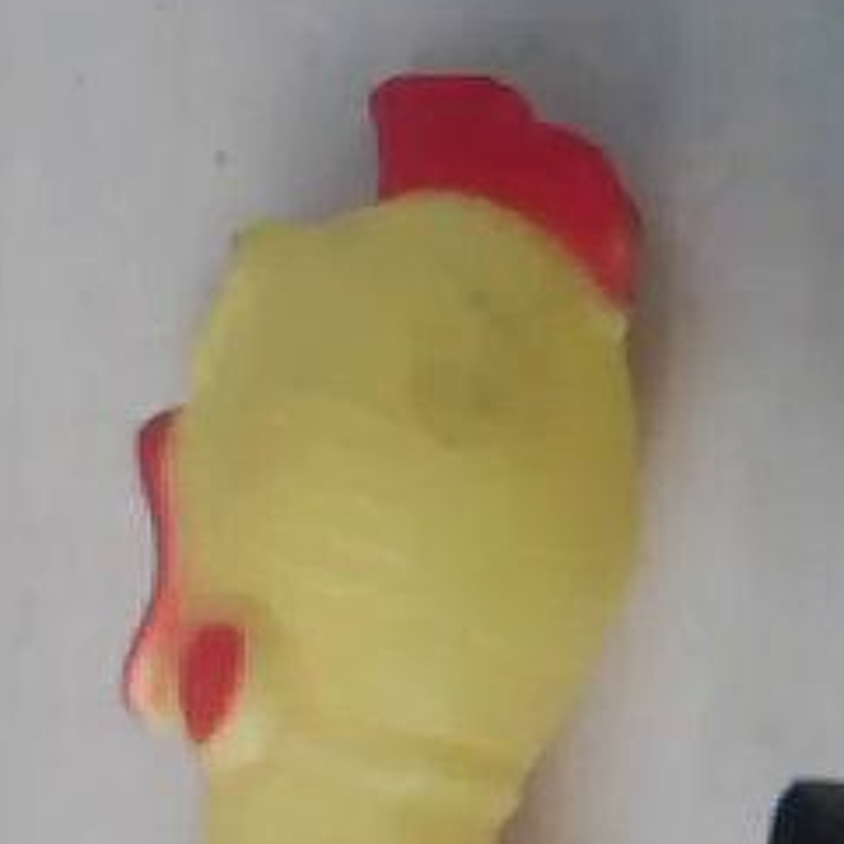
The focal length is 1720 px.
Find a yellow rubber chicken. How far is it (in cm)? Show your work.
Location: (386, 481)
Edge pixels: (136, 704), (555, 730)
Size in the image = sqrt((555 - 136)**2 + (730 - 704)**2) = 420 px
Physical size ~ 3.8 cm
Depth = focal length * physical size / size in the image = 1720 * 3.8 / 420 = 15.6 cm
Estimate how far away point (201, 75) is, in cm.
20.0
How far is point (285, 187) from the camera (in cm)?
19.3
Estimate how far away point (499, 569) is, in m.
0.14
